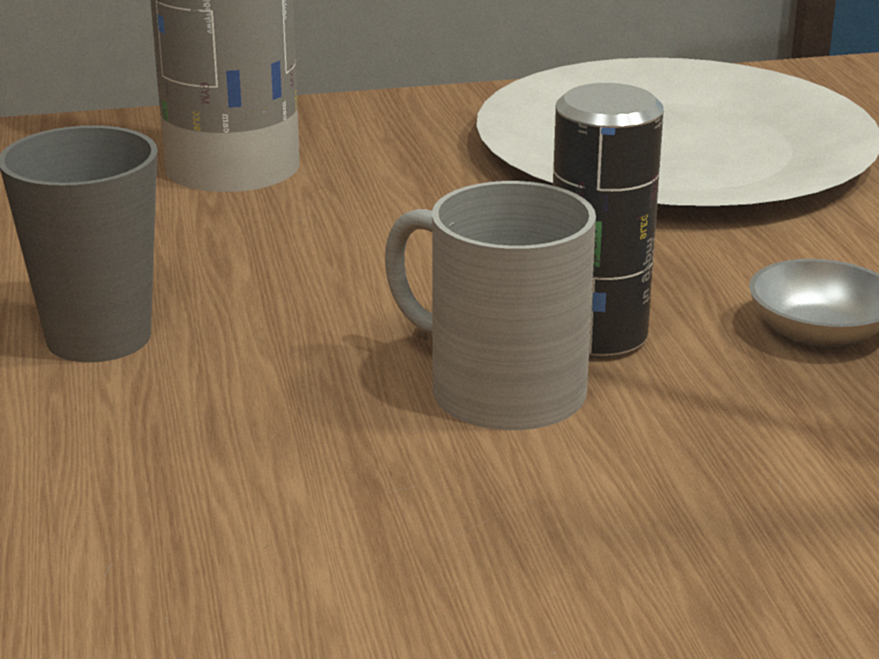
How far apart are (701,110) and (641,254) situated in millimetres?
360

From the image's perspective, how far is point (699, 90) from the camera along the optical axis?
1.173 meters

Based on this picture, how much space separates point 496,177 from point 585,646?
470 mm

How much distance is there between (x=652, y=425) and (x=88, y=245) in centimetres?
28.9

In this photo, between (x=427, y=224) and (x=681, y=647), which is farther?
(x=427, y=224)

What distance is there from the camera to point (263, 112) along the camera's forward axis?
102.0 centimetres

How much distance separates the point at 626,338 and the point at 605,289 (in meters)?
0.032

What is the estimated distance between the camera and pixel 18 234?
2.693 feet

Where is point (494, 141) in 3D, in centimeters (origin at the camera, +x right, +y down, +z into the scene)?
(3.5, -12.3, 106.6)

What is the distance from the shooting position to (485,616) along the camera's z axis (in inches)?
26.03

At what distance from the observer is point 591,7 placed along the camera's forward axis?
10.918 feet

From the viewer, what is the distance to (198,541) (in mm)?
706

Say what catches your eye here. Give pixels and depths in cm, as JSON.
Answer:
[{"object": "can", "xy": [621, 197], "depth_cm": 80.0}, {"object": "cup", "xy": [87, 235], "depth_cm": 80.1}]

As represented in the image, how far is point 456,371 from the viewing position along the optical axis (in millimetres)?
783

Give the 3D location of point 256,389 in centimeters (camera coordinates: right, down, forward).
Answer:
(-9.2, 3.0, 81.9)

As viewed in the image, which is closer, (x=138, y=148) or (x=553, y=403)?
(x=553, y=403)

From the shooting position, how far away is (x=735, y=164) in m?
1.066

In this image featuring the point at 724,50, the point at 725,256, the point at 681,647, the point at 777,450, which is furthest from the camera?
the point at 724,50
